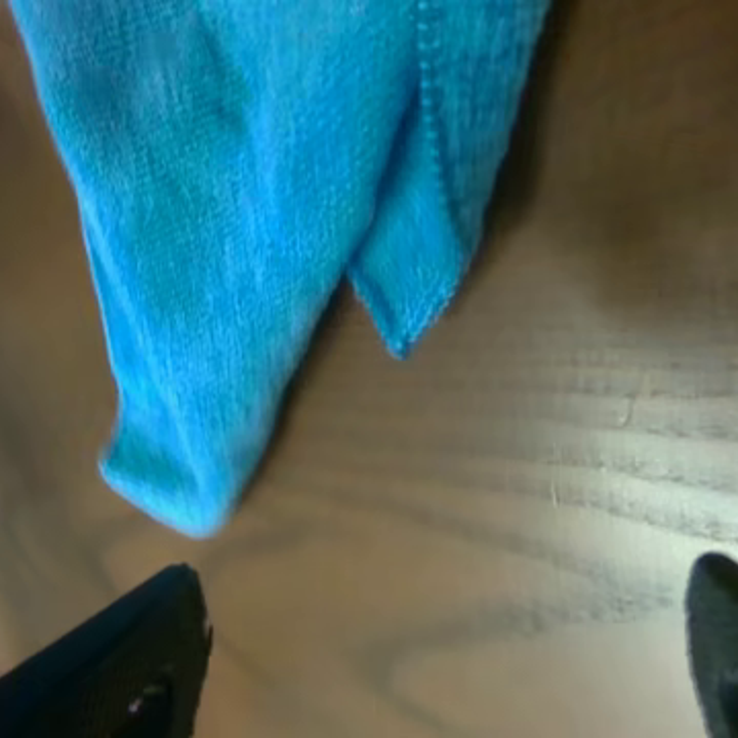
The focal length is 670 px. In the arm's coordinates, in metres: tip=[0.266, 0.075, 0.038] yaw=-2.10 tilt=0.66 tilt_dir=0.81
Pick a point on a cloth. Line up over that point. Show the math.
Cloth: at (281, 130)
Where the gripper would land: (582, 485)
Offset right in the image ≈ -0.058 m
Offset up in the image ≈ 0.068 m
Image right, in the arm's axes = (cos(yaw), sin(yaw)) = (cos(-2.10), sin(-2.10)) = (-0.505, -0.863)
Image up, in the arm's axes = (-sin(yaw), cos(yaw)) = (0.863, -0.505)
Move = offset right * image right + offset up * image up = -0.058 * (-0.505, -0.863) + 0.068 * (0.863, -0.505) = (0.088, 0.016) m
New position = tip + move = (0.266, 0.075) + (0.088, 0.016) = (0.354, 0.091) m
Length of the move = sqrt(0.088^2 + 0.016^2) = 0.089 m
Already lined up (within 0.02 m)? 0.089 >= 0.02, so no
